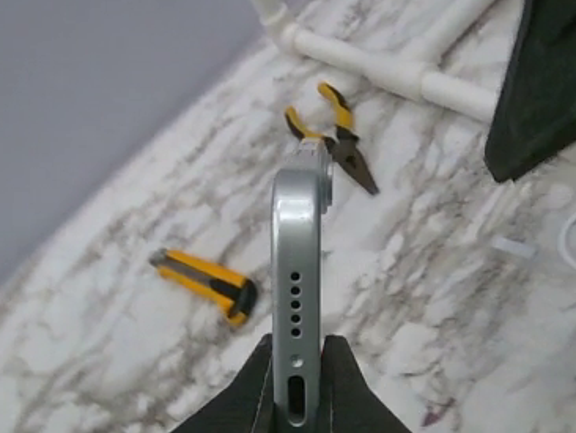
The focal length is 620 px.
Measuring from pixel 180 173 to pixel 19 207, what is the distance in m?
0.195

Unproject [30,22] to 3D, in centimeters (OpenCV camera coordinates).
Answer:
(-25.4, -19.1, 64.9)

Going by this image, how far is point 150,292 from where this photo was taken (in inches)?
23.40

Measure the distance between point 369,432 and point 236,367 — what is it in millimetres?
413

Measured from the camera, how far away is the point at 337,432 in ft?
0.278

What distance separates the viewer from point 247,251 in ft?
1.823

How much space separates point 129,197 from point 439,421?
17.99 inches

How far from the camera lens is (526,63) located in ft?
0.525

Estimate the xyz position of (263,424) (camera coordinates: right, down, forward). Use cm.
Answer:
(-0.4, 3.0, 8.9)

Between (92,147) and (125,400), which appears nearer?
(125,400)

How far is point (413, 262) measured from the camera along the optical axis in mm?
455

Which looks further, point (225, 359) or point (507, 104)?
point (225, 359)

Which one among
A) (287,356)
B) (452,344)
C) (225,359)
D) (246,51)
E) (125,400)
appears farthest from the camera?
(246,51)

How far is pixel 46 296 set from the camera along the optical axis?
681mm

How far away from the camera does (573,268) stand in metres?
0.385

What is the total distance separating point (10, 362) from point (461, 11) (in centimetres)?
56.1

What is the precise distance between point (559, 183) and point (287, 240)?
0.387 m

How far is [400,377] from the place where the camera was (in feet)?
1.327

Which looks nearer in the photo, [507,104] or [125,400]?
[507,104]

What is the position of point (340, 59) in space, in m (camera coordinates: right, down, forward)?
(0.052, -0.152, 0.612)

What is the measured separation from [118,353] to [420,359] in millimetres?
294

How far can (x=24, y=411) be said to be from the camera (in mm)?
587

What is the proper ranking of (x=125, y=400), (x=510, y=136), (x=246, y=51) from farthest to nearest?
(x=246, y=51), (x=125, y=400), (x=510, y=136)
